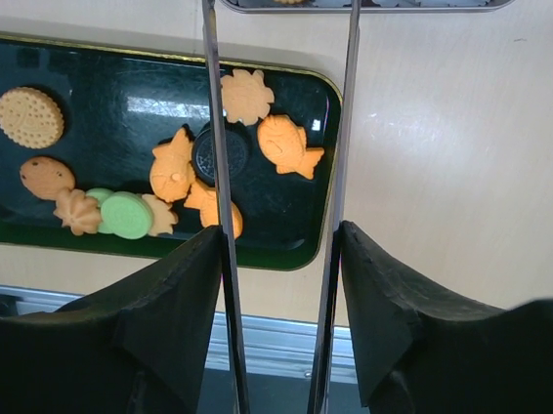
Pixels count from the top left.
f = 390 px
Looking across the image horizontally, which side of the gripper fingers is the dark tray at (124, 101) on?
Answer:
left
jaws left of the green cookie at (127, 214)? Return a boolean.
Answer:
false
I need the image direction: is the dark tray at (124, 101) up or down from the green cookie in this shot?
Answer:
up
